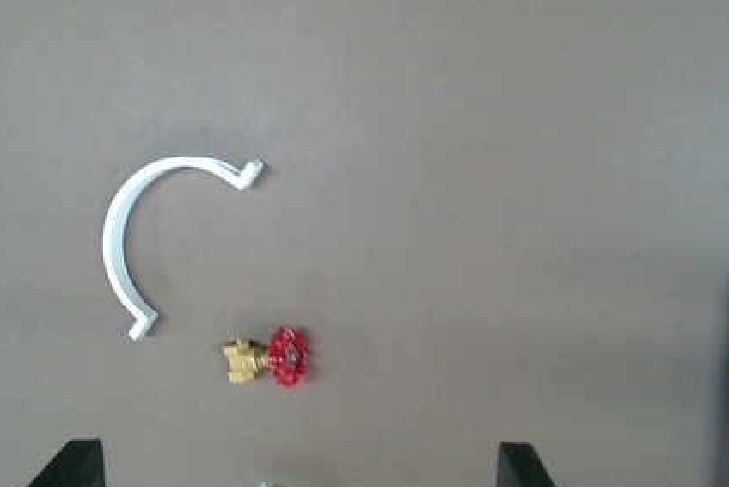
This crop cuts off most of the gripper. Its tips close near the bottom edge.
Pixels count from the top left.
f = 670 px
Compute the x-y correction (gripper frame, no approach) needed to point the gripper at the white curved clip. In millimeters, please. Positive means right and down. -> -80, -68
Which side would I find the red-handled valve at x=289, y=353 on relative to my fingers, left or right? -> left
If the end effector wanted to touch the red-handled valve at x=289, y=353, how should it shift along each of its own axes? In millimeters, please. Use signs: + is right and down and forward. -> -36, 82, 405
